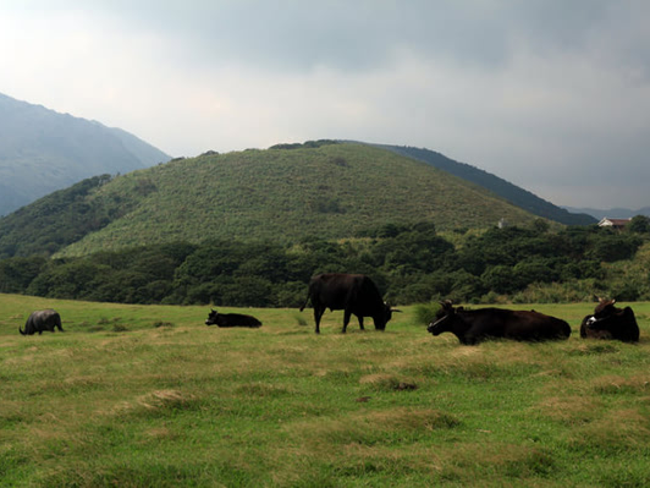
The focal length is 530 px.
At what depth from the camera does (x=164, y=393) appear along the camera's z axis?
8.77m

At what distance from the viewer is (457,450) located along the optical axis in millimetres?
6084

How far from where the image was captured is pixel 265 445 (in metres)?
6.63

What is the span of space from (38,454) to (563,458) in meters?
6.28

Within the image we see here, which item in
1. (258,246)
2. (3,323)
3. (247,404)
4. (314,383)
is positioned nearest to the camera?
(247,404)

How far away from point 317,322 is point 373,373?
28.8ft

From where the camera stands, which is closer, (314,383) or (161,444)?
(161,444)

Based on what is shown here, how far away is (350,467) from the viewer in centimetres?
591

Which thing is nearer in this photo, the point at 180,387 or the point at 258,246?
the point at 180,387

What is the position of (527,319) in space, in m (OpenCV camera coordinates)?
(5.18, 1.95, 13.51)

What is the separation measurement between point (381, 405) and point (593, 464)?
3.38 m

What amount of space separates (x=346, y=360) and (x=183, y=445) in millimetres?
5928

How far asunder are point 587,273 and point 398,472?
61098mm

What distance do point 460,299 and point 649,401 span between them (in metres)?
47.6

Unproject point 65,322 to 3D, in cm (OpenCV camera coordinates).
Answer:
(-1627, 491, 3345)

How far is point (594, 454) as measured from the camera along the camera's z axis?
610 cm

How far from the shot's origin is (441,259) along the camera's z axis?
7353 centimetres

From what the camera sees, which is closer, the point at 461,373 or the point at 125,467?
the point at 125,467

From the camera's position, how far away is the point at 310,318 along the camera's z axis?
30.5m

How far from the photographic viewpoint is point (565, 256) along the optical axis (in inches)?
2705

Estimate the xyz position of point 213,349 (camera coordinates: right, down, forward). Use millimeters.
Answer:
(-3132, 2949, 14896)

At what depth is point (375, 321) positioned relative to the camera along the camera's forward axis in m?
19.2

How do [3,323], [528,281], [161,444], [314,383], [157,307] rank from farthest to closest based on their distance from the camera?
[528,281]
[157,307]
[3,323]
[314,383]
[161,444]
